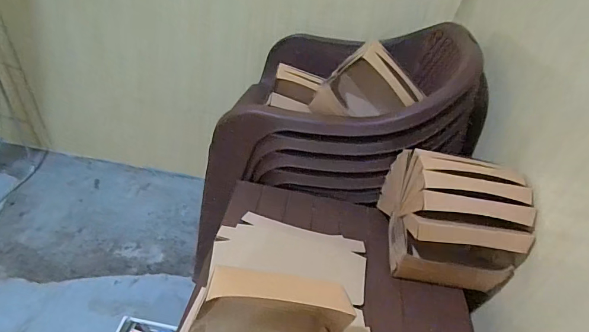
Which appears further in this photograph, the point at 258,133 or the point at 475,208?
the point at 258,133

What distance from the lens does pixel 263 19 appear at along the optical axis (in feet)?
4.31

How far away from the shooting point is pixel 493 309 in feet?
2.16

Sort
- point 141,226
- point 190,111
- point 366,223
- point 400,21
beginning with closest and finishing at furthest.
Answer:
point 366,223, point 400,21, point 141,226, point 190,111

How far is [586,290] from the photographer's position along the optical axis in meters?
0.47

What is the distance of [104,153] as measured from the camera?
1.68 metres

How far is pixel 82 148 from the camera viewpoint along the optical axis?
1670mm

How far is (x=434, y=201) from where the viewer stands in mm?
592

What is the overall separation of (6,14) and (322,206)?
1404 mm

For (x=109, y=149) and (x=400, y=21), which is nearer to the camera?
(x=400, y=21)

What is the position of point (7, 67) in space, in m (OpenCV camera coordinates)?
(-1.116, -0.384, 1.485)

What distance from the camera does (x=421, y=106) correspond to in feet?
2.46

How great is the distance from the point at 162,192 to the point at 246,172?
0.86m

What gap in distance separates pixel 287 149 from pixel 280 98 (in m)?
0.15

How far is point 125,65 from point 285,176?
1073 mm

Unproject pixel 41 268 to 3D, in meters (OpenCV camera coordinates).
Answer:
(-0.826, 0.333, 1.243)

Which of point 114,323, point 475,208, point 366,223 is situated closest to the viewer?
point 475,208

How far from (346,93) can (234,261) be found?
46.7cm

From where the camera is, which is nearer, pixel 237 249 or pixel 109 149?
pixel 237 249

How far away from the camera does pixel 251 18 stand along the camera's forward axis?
1303 mm

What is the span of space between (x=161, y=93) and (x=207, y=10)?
39.9 cm

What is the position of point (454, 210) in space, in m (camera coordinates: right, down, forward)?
(0.251, 0.070, 0.599)

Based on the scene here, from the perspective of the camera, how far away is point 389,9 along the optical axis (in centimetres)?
124.8
